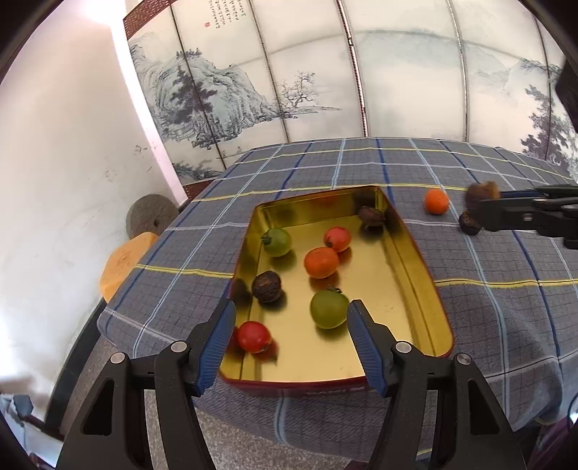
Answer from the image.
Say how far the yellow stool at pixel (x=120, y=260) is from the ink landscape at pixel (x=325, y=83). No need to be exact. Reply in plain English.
My estimate is 118 cm.
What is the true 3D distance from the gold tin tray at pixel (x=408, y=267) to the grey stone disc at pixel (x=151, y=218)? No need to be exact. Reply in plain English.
Around 165 cm, point to point.
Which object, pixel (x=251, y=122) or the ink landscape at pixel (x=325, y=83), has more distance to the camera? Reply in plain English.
pixel (x=251, y=122)
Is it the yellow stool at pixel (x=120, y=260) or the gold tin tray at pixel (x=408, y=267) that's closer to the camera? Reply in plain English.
The closer one is the gold tin tray.
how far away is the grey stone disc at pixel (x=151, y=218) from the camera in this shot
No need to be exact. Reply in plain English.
The depth is 139 cm.
